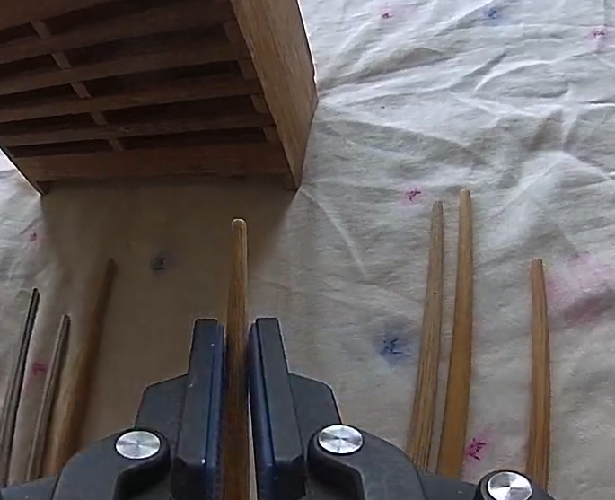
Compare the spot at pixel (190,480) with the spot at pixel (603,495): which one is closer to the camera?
spot at pixel (190,480)
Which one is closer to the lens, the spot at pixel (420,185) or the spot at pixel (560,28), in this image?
spot at pixel (420,185)
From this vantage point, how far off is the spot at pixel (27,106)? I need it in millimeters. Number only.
206
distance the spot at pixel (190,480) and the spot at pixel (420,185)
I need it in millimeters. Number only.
159
